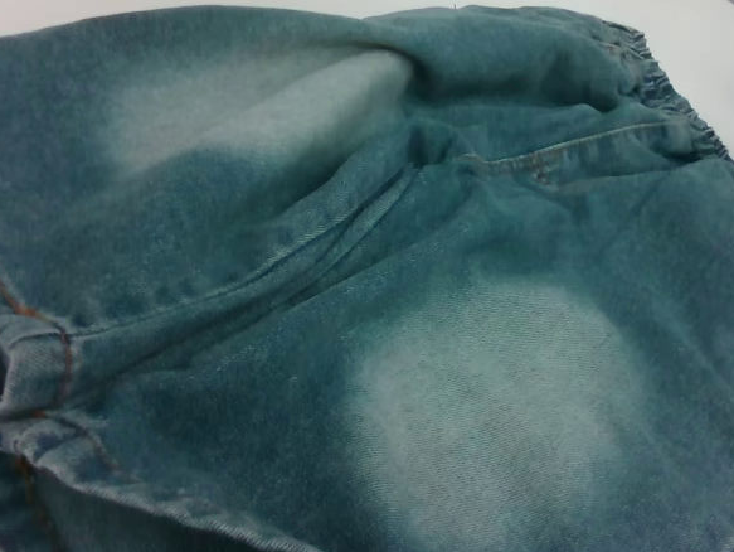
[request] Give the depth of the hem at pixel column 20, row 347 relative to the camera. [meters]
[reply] Looks like 0.202 meters.
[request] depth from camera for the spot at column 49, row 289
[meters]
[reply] The camera is 0.245 meters from the spot at column 49, row 289.
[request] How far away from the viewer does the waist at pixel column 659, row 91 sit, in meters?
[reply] It's about 0.513 meters away.
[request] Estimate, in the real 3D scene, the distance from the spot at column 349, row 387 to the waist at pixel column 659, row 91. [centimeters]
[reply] Somewhere around 35.3 centimeters.
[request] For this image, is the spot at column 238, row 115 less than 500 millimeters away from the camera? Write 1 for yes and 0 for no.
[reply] 1
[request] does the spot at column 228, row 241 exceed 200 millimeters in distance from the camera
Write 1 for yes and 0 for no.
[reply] 1
